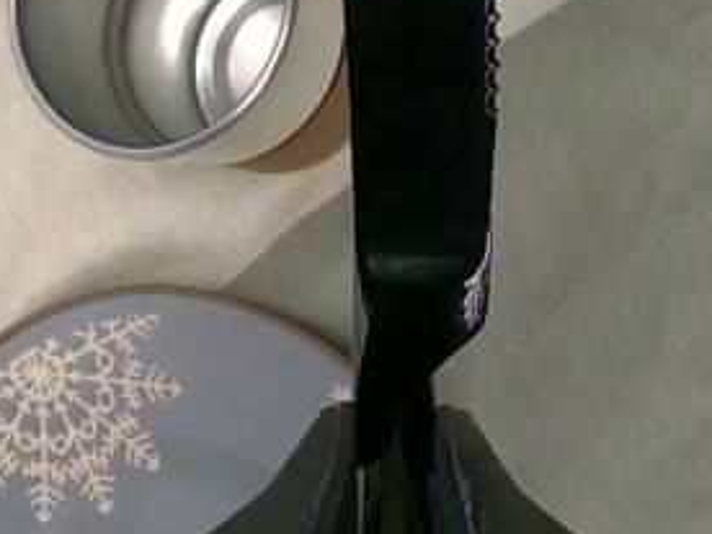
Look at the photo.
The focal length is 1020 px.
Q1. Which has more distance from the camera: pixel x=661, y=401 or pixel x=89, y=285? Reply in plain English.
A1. The more distant is pixel x=89, y=285.

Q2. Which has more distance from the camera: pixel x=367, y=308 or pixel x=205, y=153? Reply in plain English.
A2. The more distant is pixel x=205, y=153.

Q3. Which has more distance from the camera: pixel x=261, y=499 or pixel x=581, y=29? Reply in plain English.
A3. The more distant is pixel x=581, y=29.

